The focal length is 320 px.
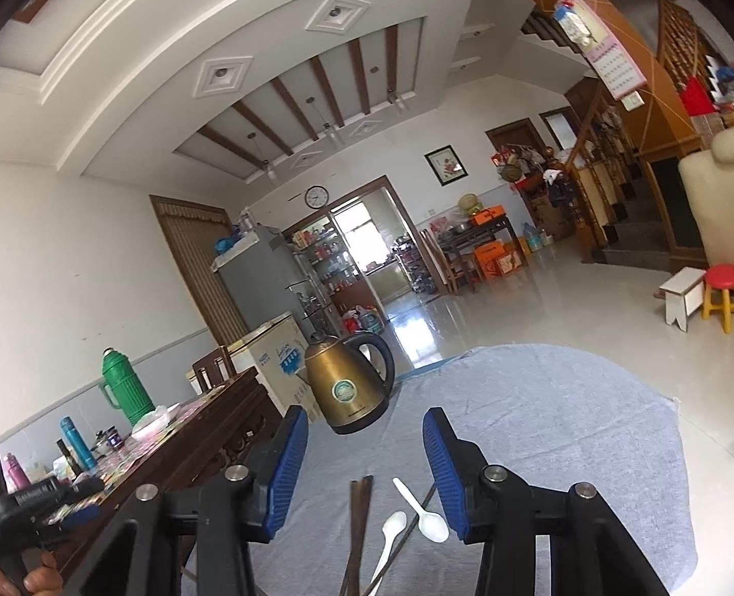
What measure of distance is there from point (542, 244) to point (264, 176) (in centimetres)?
406.0

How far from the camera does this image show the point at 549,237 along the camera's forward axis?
3999 mm

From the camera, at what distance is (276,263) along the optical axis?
2.990 meters

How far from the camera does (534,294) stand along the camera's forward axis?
2.616 metres

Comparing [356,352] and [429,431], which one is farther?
[356,352]

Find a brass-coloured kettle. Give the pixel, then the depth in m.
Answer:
(347, 385), 0.654 m

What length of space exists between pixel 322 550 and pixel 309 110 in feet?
12.147

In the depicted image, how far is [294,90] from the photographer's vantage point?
2525 mm

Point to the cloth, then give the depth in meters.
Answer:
[561, 430], 0.337 meters

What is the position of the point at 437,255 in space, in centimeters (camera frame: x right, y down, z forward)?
(101.5, -61.7, 444.3)

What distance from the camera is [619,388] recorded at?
0.332 m

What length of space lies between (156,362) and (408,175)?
404.6cm

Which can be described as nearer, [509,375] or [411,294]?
[509,375]

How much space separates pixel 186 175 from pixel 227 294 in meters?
1.377

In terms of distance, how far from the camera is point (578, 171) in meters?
2.287

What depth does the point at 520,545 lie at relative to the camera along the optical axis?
0.151 feet

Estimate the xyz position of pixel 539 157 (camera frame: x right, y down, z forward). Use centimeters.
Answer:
(279.6, -236.1, 421.6)

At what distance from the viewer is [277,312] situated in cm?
301.6

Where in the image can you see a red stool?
(725, 293)

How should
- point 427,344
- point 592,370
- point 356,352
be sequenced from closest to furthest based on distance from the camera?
point 592,370
point 356,352
point 427,344
